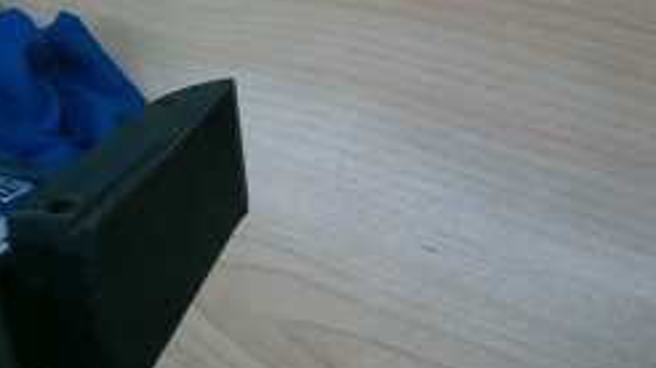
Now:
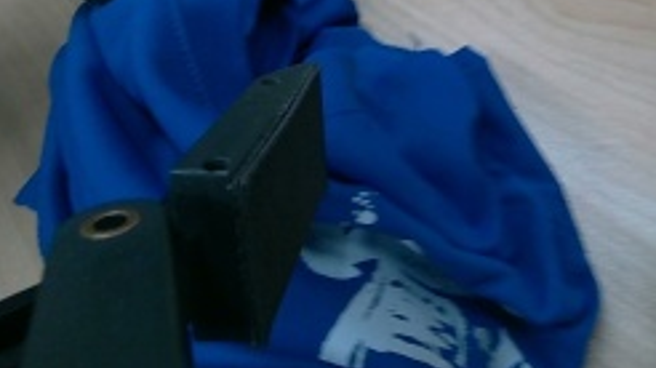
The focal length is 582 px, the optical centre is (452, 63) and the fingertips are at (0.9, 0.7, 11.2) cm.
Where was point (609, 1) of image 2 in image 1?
out of view
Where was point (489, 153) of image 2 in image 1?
[69, 79]
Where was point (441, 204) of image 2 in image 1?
out of view
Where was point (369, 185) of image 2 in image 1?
out of view
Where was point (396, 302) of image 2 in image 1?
out of view
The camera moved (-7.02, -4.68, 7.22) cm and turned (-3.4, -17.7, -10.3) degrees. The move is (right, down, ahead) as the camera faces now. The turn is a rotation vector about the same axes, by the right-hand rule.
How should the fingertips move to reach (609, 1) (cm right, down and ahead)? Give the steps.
Match in image 1: out of view, so can't triangulate
Estimated depth ≈ 18.6 cm
Right of the camera = (x - centre x) · depth / focal length = (609 - 452) · 18.6 / 582 = 5.0 cm
Down from the camera = (y - centre y) · depth / focal length = (1 - 63) · 18.6 / 582 = -2.0 cm
Offset = (right, down, depth) - fingertips = (5.0, -2.0, 18.6) - (0.9, 0.7, 11.2) = (4.1, -2.7, 7.4) cm
If I closed now, would that point be between the fingertips? no
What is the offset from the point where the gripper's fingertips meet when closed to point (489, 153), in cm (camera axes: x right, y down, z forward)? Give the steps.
Match in image 1: (69, 79)
Lens distortion: small
Corrected for the turn = (69, 79) rotated by (3.4, 17.7, 10.3) degrees = (293, 0)
Shift in x = 293 - 489 = -196 px
Pixels from centre = 293 - 452 = -159 px
Depth = (focal length · move right - pixels from centre · move ahead) / shift = (582 · (-7.02) - (-159) · 7.22) / (-196) = (-4085.64 - (-1147.98)) / (-196) = -2937.66 / (-196) = 15.0 cm
Right of the camera = (x - centre x) · depth / focal length = (489 - 452) · 15.0 / 582 = 1.0 cm
Down from the camera = (y - centre y) · depth / focal length = (153 - 63) · 15.0 / 582 = 2.3 cm
Offset = (right, down, depth) - fingertips = (1.0, 2.3, 15.0) - (0.9, 0.7, 11.2) = (0.1, 1.6, 3.8) cm
If I closed now, would that point be between the fingertips? no
